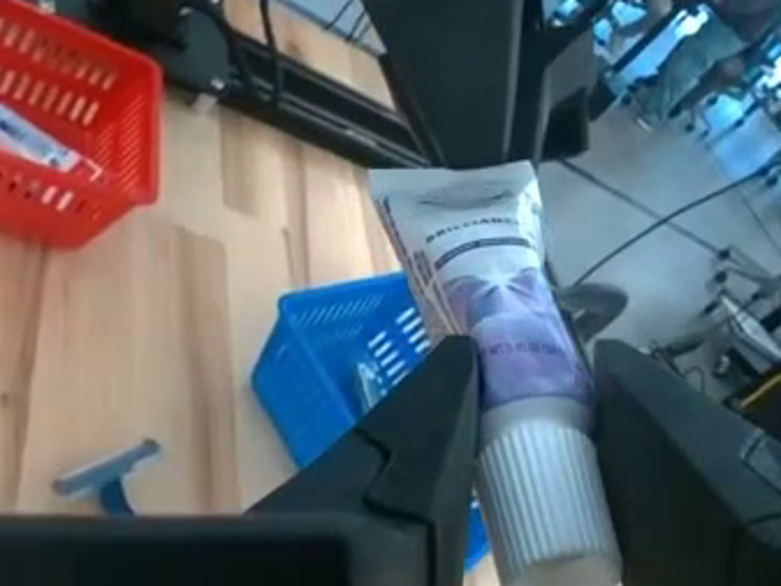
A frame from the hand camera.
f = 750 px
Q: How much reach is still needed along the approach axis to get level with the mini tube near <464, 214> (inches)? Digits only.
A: 1.1
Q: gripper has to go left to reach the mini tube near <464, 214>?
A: yes
